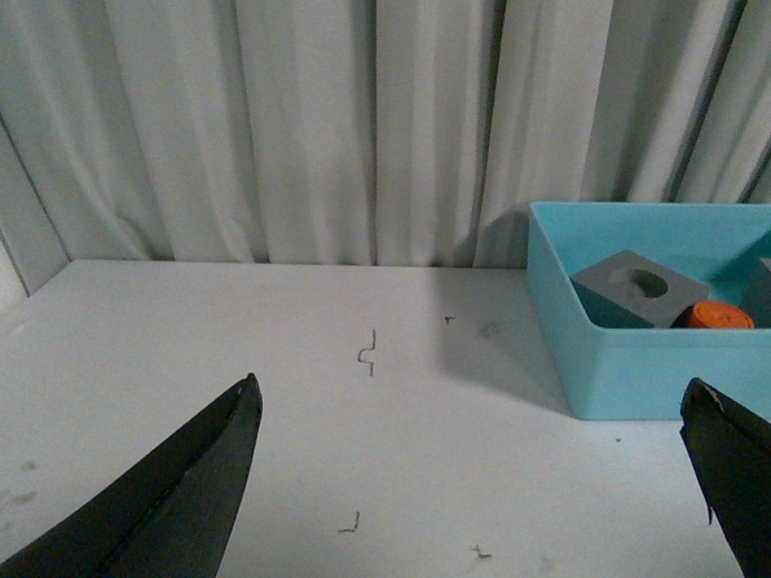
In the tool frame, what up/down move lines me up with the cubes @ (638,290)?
Down: 17.4 centimetres
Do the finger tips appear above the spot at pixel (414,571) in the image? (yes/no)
Yes
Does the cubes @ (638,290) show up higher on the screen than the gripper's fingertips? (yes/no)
Yes
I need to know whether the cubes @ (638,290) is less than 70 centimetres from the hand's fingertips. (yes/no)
Yes
